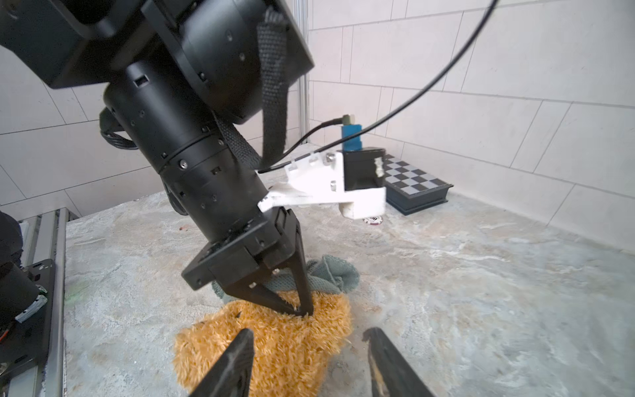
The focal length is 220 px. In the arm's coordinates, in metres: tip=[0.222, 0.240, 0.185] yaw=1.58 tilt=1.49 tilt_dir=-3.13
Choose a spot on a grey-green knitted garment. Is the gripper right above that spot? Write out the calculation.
Grey-green knitted garment: pixel (333, 276)
Where the gripper would land: below the picture
Error right in the picture: about 0.029 m
Error up in the picture: about 0.109 m
Picture right, in the arm's axes = (cos(yaw), sin(yaw)) = (cos(1.58), sin(1.58)) = (-0.009, 1.000)
Picture up, in the arm's axes = (-sin(yaw), cos(yaw)) = (-1.000, -0.009)
Move = error right * picture right + error up * picture up = 0.029 * (-0.009, 1.000) + 0.109 * (-1.000, -0.009) = (-0.109, 0.028) m
Goal = tip + move = (0.222, 0.240) + (-0.109, 0.028) = (0.113, 0.268) m
Distance to move = sqrt((-0.109)^2 + 0.028^2) = 0.113 m
Lined up (within 0.02 m)? 0.113 >= 0.02, so no
